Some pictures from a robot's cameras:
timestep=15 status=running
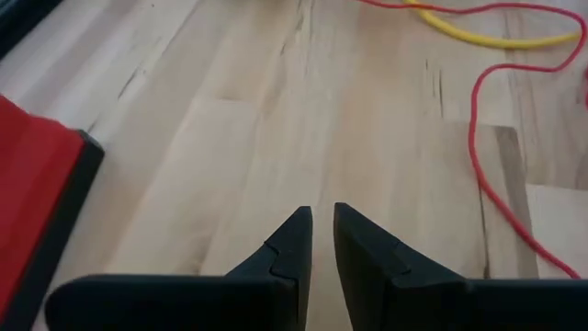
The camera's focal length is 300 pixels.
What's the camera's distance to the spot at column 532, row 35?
~17.5 cm

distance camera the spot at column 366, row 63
~18.0 cm

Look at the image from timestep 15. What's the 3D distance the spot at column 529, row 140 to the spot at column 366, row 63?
~9.4 cm

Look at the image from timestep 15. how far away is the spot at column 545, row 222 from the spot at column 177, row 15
~26.9 cm

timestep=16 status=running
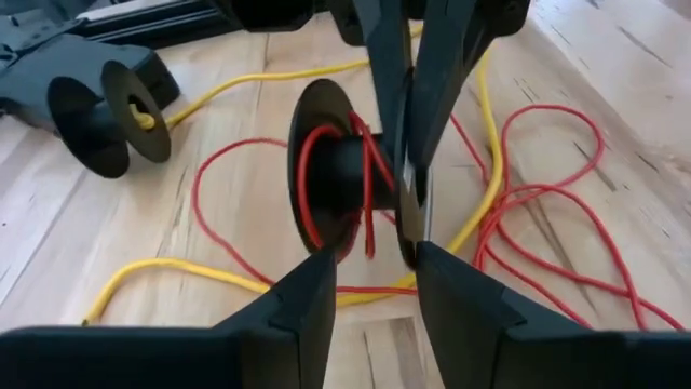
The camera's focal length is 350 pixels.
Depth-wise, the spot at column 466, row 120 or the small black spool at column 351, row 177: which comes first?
the small black spool at column 351, row 177

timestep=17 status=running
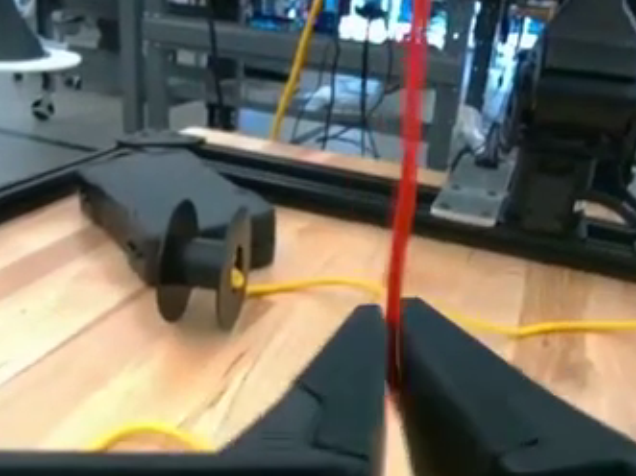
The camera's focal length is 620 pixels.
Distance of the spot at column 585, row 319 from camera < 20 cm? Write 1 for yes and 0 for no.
0

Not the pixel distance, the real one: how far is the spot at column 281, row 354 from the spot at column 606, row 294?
~23.4 cm

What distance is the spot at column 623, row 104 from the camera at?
~41.0 cm

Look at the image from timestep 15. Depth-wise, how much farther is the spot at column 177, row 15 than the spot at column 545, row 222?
~11.4 cm

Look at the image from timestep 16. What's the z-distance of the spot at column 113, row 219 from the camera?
~21.6 cm

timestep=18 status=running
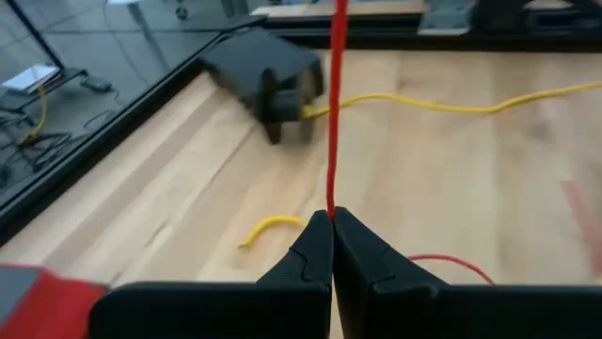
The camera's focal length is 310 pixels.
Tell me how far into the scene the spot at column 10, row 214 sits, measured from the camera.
~25.2 cm

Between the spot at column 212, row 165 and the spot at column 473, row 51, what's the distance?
~31.4 cm

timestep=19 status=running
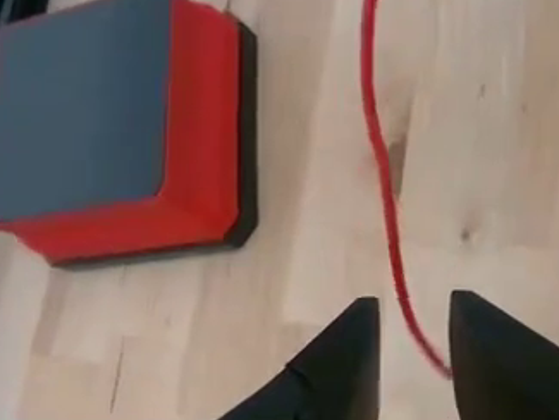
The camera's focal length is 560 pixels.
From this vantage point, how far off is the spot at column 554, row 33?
~21.3 cm

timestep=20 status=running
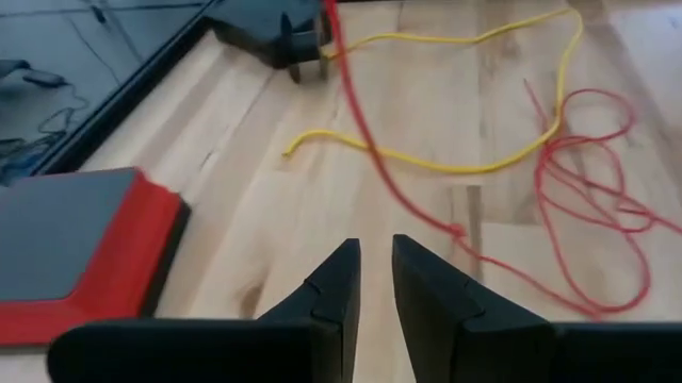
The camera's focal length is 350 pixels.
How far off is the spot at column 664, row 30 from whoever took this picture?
~32.8 cm

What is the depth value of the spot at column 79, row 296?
~18.0 cm

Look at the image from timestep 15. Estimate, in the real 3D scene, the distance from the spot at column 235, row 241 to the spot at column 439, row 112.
~12.1 cm

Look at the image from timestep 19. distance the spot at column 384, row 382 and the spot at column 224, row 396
~7.0 cm

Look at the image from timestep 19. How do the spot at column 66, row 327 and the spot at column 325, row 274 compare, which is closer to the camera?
the spot at column 325, row 274

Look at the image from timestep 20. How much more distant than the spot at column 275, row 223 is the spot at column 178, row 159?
~6.4 cm

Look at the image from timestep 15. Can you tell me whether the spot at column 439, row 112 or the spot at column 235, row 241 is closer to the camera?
the spot at column 235, row 241

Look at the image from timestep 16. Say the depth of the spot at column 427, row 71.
~9.8 cm

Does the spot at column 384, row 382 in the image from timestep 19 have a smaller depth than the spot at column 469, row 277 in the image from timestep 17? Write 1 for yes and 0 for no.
1

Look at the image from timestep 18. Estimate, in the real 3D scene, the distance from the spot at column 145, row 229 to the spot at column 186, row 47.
~269.4 cm

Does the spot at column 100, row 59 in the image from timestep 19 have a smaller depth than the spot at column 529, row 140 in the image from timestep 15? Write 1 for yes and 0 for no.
0

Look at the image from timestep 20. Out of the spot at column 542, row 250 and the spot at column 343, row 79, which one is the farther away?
the spot at column 343, row 79

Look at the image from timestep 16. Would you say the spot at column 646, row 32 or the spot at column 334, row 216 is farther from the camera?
the spot at column 646, row 32

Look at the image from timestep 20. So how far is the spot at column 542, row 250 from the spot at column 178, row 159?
~29.9 cm

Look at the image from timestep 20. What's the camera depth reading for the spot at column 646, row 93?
~27.9 cm

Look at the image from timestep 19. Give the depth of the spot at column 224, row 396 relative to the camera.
~23.8 cm

